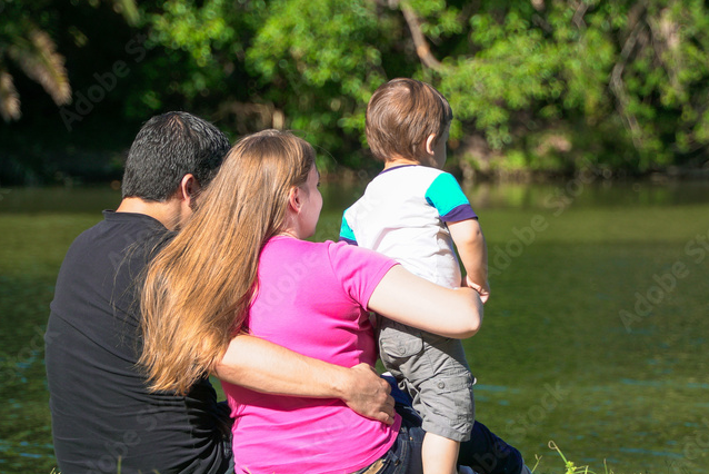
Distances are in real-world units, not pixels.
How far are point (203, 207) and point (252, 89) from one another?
4496 cm

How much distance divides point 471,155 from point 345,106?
4213mm

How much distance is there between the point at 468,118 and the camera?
2009 inches

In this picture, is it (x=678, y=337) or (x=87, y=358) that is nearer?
(x=87, y=358)

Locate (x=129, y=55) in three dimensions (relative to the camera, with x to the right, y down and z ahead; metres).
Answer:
(-4.86, -3.92, 51.02)

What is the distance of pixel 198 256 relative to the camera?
7.06 metres

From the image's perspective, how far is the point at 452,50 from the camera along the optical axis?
51647 millimetres

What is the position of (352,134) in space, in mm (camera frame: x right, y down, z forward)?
(-36, -2239, 51317)

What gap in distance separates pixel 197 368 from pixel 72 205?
28.7 metres

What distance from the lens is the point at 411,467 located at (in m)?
7.77

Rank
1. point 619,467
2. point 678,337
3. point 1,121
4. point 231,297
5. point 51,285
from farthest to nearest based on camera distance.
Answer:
1. point 1,121
2. point 51,285
3. point 678,337
4. point 619,467
5. point 231,297

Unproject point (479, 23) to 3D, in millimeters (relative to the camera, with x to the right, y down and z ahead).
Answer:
(2454, -4177, 46201)

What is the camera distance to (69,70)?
5036 centimetres

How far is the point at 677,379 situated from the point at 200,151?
25.6 ft

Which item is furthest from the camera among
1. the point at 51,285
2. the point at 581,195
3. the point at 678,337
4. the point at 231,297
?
the point at 581,195

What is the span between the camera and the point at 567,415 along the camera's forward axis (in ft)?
43.1

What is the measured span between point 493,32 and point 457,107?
1827 mm

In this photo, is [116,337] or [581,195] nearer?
[116,337]

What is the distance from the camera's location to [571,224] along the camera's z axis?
31701 mm

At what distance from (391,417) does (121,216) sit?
1.08 meters

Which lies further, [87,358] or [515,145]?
[515,145]

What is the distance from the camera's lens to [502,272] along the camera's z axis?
75.3 feet

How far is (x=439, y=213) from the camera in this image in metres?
8.25
